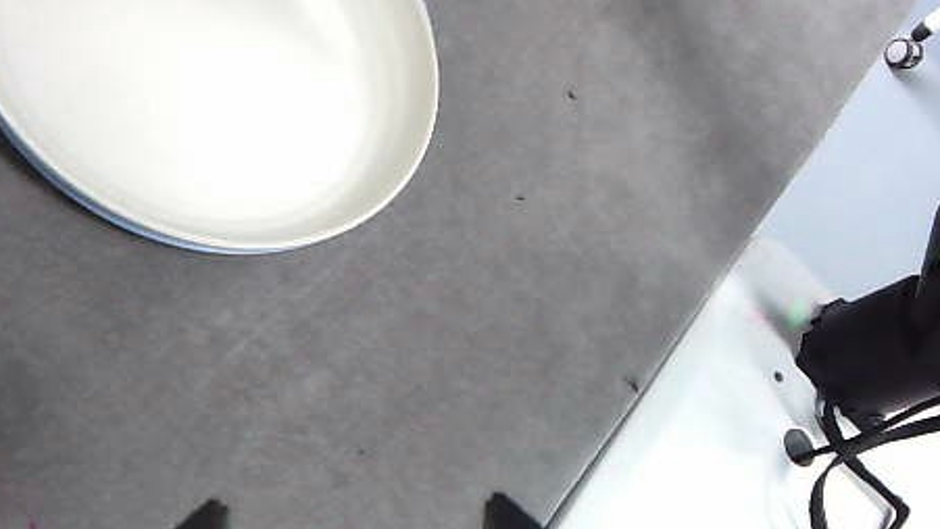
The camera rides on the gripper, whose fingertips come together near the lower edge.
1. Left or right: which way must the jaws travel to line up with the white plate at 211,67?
left
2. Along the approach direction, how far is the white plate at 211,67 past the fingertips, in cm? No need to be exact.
32 cm
